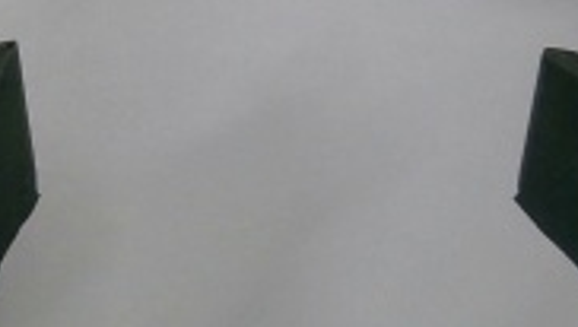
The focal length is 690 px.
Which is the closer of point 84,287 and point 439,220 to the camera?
point 84,287

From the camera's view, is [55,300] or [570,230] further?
[55,300]

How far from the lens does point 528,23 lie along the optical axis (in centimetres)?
23.9

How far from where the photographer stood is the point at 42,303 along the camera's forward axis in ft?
0.557

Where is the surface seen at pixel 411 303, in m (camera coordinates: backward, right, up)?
(-0.190, 0.032, -0.037)

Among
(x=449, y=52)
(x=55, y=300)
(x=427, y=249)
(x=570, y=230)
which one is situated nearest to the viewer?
(x=570, y=230)

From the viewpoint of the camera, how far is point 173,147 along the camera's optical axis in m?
0.194

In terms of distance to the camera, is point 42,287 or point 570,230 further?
point 42,287

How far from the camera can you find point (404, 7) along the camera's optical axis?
23.1cm

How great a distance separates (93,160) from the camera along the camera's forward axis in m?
0.187

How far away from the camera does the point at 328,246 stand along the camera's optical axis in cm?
19.1

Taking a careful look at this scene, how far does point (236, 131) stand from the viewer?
0.200 meters

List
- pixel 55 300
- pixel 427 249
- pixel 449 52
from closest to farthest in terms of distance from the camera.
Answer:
1. pixel 55 300
2. pixel 427 249
3. pixel 449 52

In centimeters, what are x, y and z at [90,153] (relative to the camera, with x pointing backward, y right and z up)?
(-18.8, -5.5, 0.3)

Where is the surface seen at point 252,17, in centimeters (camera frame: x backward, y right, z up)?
(-21.7, -1.2, 4.7)

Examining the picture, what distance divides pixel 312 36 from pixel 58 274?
0.106 m

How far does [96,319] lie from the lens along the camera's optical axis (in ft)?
0.561

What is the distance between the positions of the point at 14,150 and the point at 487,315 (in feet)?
0.458

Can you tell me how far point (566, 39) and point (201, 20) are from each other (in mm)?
124

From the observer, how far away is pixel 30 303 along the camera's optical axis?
16.9 centimetres

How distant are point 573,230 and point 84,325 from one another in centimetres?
11.7

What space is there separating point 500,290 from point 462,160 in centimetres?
3.9

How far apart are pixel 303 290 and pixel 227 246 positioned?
0.023m
